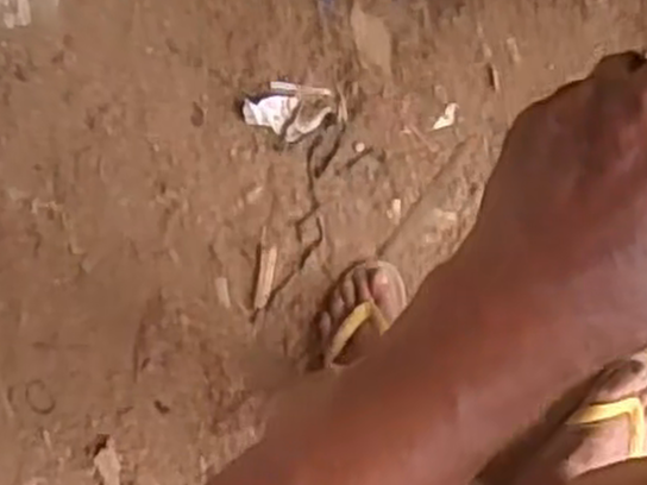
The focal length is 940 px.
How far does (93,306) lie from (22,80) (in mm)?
328

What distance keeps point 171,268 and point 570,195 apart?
968mm

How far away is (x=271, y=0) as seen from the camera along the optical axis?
3.982 ft

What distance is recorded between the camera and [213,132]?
4.063 feet

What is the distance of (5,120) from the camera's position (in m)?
1.267

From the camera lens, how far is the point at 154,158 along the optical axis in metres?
1.255

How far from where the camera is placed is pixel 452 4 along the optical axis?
117.0 cm

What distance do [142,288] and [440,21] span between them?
52.5 centimetres

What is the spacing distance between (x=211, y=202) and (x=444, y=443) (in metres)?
0.966

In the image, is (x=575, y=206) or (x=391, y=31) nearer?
(x=575, y=206)

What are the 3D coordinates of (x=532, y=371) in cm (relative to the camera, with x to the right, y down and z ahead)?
(6.7, 4.1, 31.3)

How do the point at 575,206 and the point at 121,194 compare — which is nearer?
the point at 575,206

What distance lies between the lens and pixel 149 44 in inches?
48.98

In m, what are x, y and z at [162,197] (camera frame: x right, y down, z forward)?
(-0.217, -0.060, 1.253)

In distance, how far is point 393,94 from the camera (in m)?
1.202

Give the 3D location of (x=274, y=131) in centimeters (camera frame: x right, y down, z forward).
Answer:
(-6.5, -14.6, 122.4)

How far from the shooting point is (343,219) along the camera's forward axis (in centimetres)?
123.1

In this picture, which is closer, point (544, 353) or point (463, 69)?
point (544, 353)

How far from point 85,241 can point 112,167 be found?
0.109 meters

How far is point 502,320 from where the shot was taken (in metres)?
0.316
